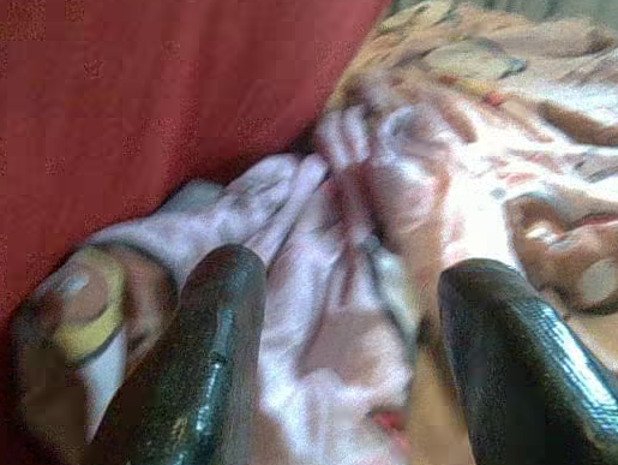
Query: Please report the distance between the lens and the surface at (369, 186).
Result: It's roughly 403 mm from the lens.
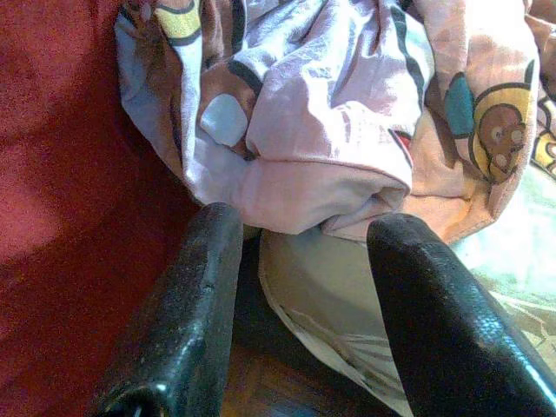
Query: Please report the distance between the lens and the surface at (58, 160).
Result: It's roughly 197 mm from the lens.
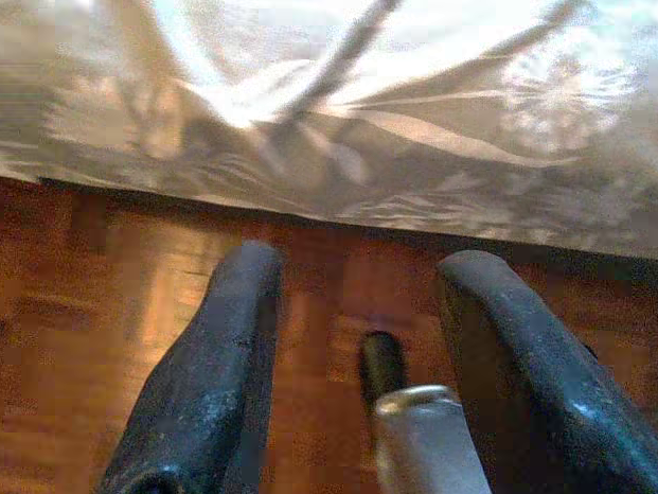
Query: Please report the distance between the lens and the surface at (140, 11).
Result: It's roughly 253 mm from the lens.
